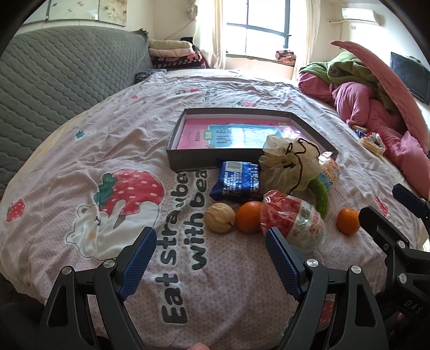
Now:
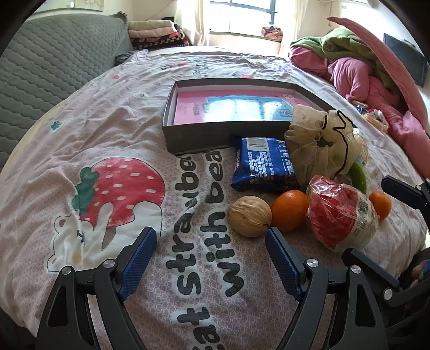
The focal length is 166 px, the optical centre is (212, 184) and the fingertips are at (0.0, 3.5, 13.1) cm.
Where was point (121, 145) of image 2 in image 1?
[136, 160]
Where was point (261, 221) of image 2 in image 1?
[224, 220]
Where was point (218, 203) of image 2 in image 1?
[200, 207]
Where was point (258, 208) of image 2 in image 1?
[223, 210]
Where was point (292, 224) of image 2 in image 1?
[249, 225]
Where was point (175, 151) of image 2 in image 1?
[176, 169]
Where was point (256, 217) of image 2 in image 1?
[220, 216]
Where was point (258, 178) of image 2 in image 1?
[229, 191]
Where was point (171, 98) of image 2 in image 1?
[178, 125]
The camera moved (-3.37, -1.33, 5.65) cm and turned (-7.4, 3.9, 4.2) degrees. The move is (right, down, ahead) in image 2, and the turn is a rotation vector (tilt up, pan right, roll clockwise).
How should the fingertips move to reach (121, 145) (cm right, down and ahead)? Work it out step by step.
In image 1: (136, 160)
Lens distortion: too large to triangulate
Depth ≈ 20.7 cm
Right of the camera ≈ -12.9 cm
Down from the camera ≈ -5.6 cm
Offset = (right, down, depth) − fingertips = (-12.9, -5.6, 20.7) − (0.0, 3.5, 13.1) = (-12.9, -9.1, 7.6) cm
Between the fingers? no
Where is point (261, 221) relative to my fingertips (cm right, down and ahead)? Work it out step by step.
In image 1: (224, 220)
Lens distortion: small
Without the rotation = (224, 220) rotated by (7.4, -3.9, -4.2) degrees = (214, 197)
Parallax in x = 214 − 261 = -47 px
Pixels from centre = 214 − 212 = 2 px
Depth = (focal length × move right − pixels from centre × move ahead) ÷ parallax = (166 × (-3.37) − 2 × 5.65) ÷ (-47) = (-559.42 − 11.3) ÷ (-47) = -570.72 ÷ (-47) = 12.1 cm
Right of the camera ≈ 3.8 cm
Down from the camera ≈ 2.8 cm
Offset = (right, down, depth) − fingertips = (3.8, 2.8, 12.1) − (0.0, 3.5, 13.1) = (3.8, -0.7, -1.0) cm
Between the fingers? maybe
